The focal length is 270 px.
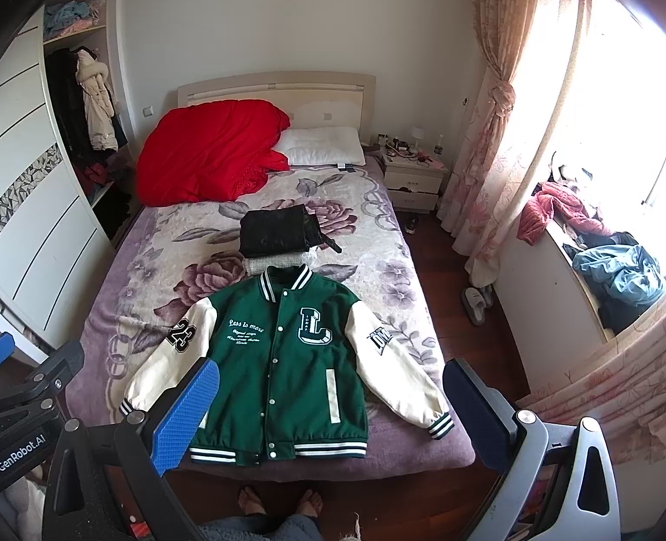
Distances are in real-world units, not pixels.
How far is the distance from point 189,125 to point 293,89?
69.0 cm

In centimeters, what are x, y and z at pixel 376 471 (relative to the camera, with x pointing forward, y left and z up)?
(59.0, -12.6, -56.5)

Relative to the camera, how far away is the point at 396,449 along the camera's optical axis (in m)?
0.607

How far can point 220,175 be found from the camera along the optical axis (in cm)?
118.1

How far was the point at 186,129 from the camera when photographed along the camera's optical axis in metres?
1.188

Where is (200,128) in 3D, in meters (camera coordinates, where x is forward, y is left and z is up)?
(1.189, 0.725, 0.796)

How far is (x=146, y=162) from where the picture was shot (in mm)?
1147

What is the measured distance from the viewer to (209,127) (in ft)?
3.930

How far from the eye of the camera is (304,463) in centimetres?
56.4

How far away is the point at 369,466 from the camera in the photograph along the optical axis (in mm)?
588

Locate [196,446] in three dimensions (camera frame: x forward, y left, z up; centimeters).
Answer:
(50.9, 35.2, -45.0)

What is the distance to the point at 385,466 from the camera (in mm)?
592

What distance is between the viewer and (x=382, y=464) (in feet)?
1.943
